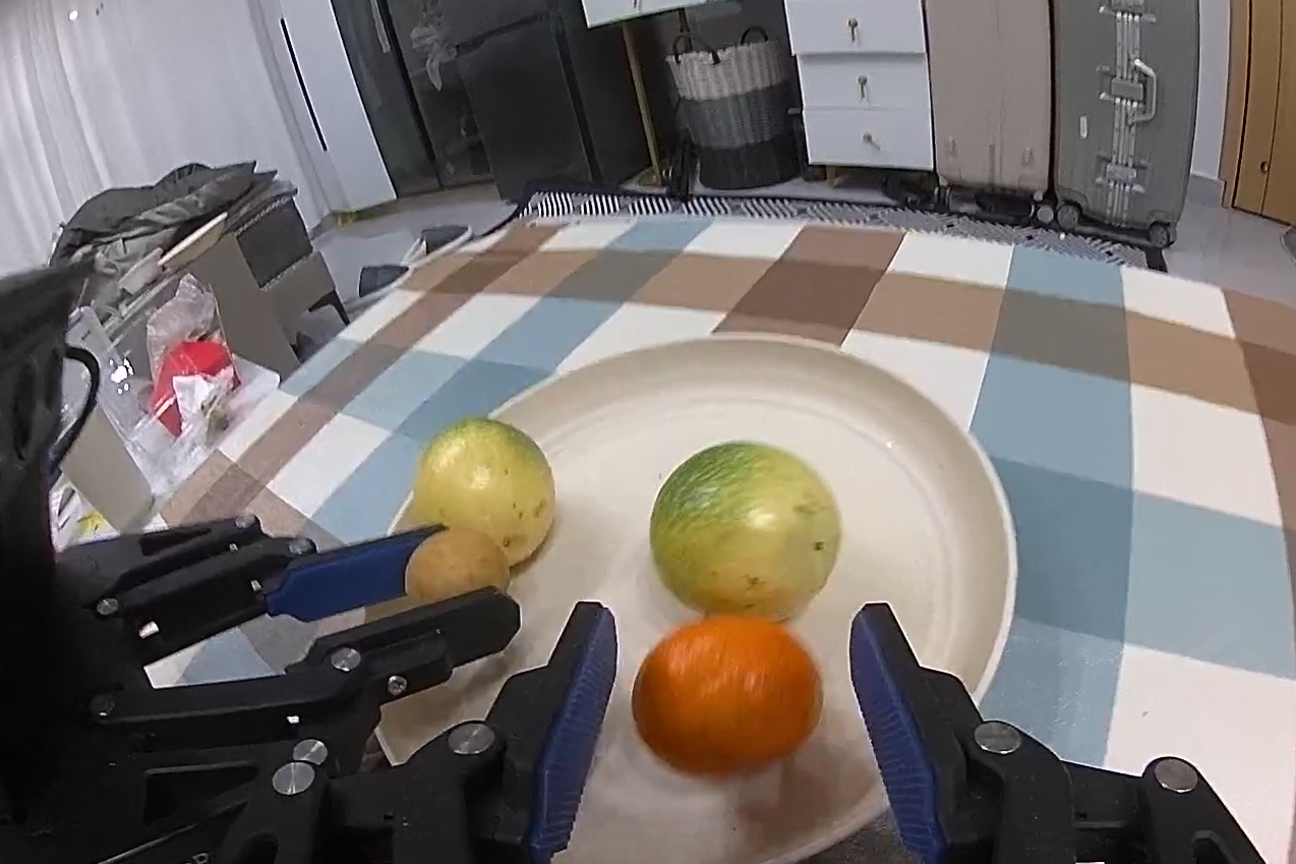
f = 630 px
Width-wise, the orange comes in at 4.0 cm.
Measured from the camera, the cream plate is 18.4 cm away.
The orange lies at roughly 11.8 cm from the camera.
